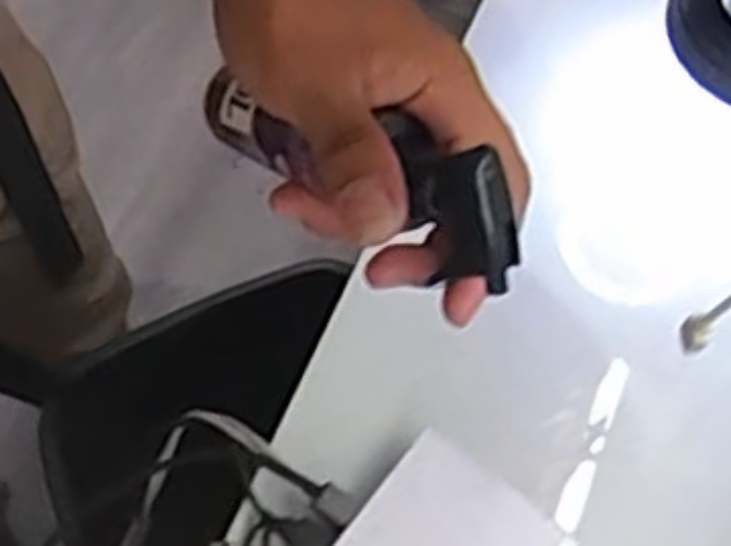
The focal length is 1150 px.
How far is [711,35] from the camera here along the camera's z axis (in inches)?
20.18

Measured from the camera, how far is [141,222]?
4.605 ft

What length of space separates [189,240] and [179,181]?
76mm

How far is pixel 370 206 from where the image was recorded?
0.335 m

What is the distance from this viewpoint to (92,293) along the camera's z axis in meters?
0.943

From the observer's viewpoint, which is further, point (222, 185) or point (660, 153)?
point (222, 185)

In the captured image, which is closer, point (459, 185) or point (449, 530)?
point (459, 185)

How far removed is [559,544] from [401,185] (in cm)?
22.7

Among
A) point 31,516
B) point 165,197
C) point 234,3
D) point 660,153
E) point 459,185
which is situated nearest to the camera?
point 459,185

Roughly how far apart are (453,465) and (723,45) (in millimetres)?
221

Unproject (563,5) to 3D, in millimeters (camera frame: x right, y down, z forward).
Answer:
(123, -167, 714)

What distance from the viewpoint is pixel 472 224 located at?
0.337 metres

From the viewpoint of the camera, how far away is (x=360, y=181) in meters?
0.338

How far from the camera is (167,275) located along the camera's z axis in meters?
1.400

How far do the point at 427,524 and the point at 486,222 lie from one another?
20.8cm

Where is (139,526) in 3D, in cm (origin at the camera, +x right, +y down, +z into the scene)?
(-13.8, 15.5, 69.8)

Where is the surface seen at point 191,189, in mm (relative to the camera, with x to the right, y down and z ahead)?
(-218, -104, 1427)

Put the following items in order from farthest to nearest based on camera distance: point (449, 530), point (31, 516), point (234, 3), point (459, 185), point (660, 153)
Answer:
point (31, 516), point (660, 153), point (449, 530), point (234, 3), point (459, 185)

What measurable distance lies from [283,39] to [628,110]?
15.24 inches

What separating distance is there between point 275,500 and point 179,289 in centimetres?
88.7

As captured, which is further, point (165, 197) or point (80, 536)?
point (165, 197)

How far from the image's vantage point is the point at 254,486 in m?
0.536

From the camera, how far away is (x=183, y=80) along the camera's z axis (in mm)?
1445
